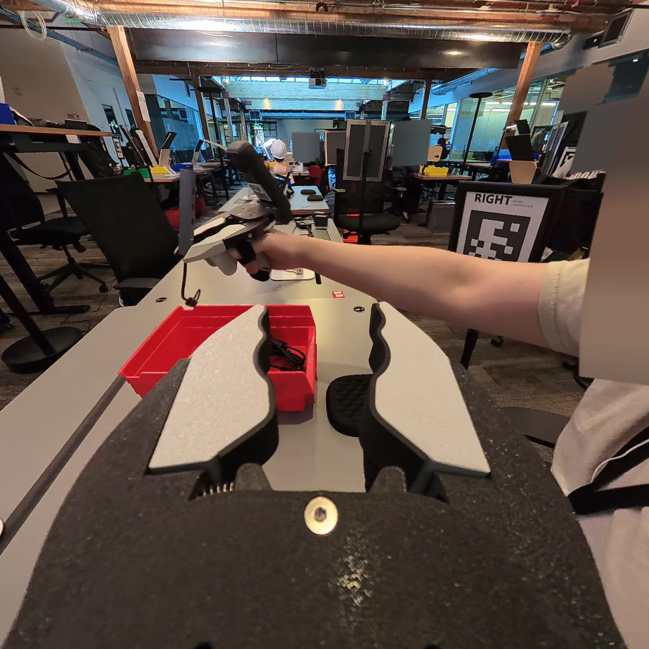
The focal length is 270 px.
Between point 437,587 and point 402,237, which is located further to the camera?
point 402,237

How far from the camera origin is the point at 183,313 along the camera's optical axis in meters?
0.586

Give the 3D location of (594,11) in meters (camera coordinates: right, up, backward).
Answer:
(4.554, 5.278, -4.594)

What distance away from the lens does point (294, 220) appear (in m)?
1.808

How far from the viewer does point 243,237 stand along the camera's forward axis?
1.201 ft

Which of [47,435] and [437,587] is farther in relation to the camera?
[47,435]

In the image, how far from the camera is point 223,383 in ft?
0.267

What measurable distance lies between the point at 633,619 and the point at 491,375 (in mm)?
1526

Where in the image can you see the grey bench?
[344,337]

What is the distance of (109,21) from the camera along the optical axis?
13.596 ft

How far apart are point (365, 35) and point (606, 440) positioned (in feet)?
22.644

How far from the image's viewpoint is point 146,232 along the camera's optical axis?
1.373 meters

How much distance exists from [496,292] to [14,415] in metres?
0.788

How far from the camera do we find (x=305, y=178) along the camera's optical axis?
13.069 ft

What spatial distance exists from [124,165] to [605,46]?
819.5cm

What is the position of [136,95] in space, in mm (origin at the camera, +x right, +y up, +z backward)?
(-3320, 4049, -4814)

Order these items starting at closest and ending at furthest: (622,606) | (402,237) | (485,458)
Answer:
1. (485,458)
2. (622,606)
3. (402,237)

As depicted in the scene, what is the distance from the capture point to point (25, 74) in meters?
4.625
